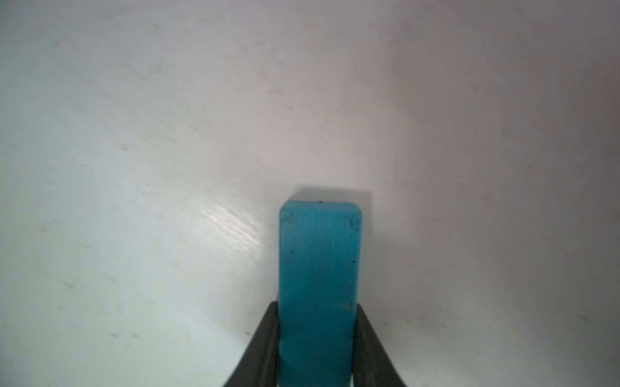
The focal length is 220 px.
Query: What is the depth value of the blue bar located at (320,267)?
(A) 0.182 m
(B) 0.078 m
(C) 0.119 m
Result: (B)
Query: Give the depth of the spot at (222,199) relative to the camera.
(A) 0.018 m
(B) 0.086 m
(C) 0.008 m
(D) 0.039 m
Result: (B)
Query: Depth of the spot at (208,260) from the viewer?
(A) 0.163 m
(B) 0.050 m
(C) 0.090 m
(D) 0.028 m
Result: (C)
Query: Camera-wise, the spot at (67,35) or the spot at (177,359), which is closer?
(A) the spot at (177,359)
(B) the spot at (67,35)
Result: (B)
Query: Tell me how far into the scene the spot at (79,356) sits, measured from the camera.
(A) 0.067 m
(B) 0.097 m
Result: (B)
Query: So how far away from us is the spot at (436,126) in this picture?
(A) 0.283 m
(B) 0.083 m
(C) 0.188 m
(D) 0.125 m
Result: (B)
Query: Next, the distance between the blue bar located at (320,267) and the spot at (208,260).
(A) 0.048 m
(B) 0.452 m
(C) 0.214 m
(D) 0.101 m
Result: (A)
Query: i need the depth for the spot at (291,168)
(A) 0.023 m
(B) 0.045 m
(C) 0.085 m
(D) 0.162 m
Result: (C)
